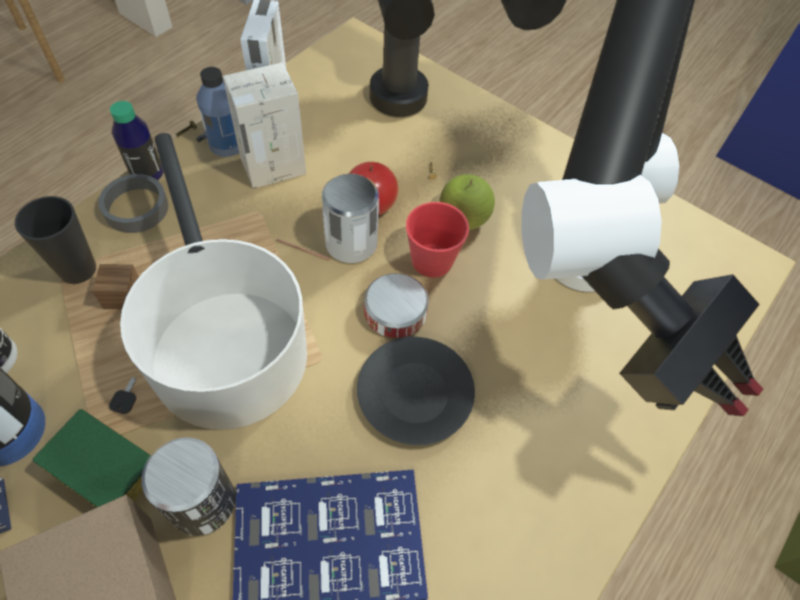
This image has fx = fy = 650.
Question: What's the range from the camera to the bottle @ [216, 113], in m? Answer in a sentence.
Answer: Looking through the camera, the bottle @ [216, 113] is about 0.947 meters away.

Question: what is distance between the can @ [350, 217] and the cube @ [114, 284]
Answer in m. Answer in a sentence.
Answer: The Euclidean distance from the can @ [350, 217] to the cube @ [114, 284] measures 0.313 meters.

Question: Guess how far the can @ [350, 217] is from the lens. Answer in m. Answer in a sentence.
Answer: The can @ [350, 217] lies at roughly 0.833 meters from the camera.

